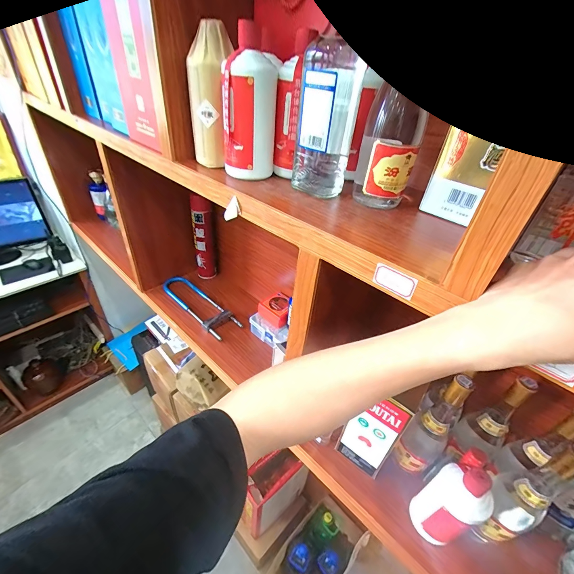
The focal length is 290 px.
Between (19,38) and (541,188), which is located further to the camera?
(19,38)

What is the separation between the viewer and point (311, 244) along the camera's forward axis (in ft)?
1.171

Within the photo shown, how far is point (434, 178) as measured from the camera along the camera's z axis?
0.391 metres

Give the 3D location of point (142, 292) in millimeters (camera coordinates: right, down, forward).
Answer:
(-483, 20, 984)

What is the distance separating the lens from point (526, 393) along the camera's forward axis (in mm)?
465

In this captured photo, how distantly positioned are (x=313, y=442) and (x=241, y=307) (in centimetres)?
52.6

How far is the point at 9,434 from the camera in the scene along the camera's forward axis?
1552 millimetres

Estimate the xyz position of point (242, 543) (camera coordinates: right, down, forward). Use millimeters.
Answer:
(-175, 1008, 1159)

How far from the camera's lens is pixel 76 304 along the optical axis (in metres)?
1.513

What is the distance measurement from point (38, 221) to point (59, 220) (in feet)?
0.407

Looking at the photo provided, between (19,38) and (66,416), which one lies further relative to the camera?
(66,416)

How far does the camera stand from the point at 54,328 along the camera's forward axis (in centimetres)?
191.6

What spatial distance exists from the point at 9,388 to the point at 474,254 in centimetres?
215.7

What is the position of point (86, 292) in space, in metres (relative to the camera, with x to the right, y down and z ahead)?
(-1.014, 0.030, 1.493)

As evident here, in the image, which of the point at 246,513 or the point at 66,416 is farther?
the point at 66,416

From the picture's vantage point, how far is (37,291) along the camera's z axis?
4.363 ft

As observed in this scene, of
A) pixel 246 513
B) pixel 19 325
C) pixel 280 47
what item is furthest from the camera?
pixel 19 325

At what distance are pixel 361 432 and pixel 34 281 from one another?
1528mm

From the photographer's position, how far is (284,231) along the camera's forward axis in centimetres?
38.3

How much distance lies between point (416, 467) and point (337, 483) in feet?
0.526

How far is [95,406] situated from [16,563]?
6.327 feet

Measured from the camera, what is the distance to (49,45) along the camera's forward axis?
2.211ft

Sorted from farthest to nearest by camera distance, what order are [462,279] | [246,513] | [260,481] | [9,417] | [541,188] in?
[9,417] > [260,481] > [246,513] > [462,279] > [541,188]
